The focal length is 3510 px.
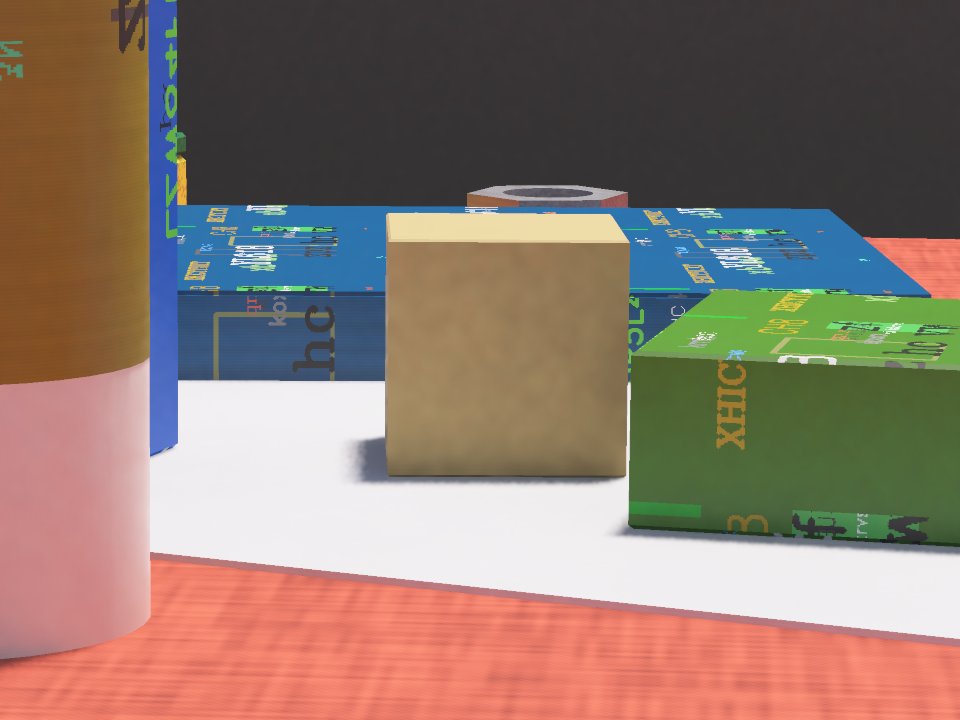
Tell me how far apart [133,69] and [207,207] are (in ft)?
1.30

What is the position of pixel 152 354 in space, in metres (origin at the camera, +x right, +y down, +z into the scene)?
(-0.061, -0.001, 0.656)

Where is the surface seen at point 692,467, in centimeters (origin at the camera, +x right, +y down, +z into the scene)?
(3.6, 1.8, 59.2)

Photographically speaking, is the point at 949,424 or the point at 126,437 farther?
the point at 949,424

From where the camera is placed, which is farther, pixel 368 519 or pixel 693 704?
pixel 368 519

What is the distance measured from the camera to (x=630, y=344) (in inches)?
29.62

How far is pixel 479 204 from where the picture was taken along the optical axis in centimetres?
94.7

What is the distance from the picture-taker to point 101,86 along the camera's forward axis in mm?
504

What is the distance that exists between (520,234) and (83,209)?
15.5cm

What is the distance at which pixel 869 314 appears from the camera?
639 millimetres

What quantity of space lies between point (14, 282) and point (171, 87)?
165 millimetres

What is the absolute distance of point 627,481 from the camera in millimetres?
640

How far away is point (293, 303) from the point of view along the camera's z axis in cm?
74.9

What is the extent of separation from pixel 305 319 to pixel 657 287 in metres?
0.08

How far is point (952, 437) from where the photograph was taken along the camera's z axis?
1.907 feet

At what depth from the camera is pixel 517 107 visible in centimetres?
125.2

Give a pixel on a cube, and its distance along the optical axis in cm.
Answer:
(506,345), 63.9 cm

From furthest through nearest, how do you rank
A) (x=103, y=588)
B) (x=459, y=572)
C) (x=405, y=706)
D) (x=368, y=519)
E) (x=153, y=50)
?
(x=153, y=50), (x=368, y=519), (x=459, y=572), (x=103, y=588), (x=405, y=706)
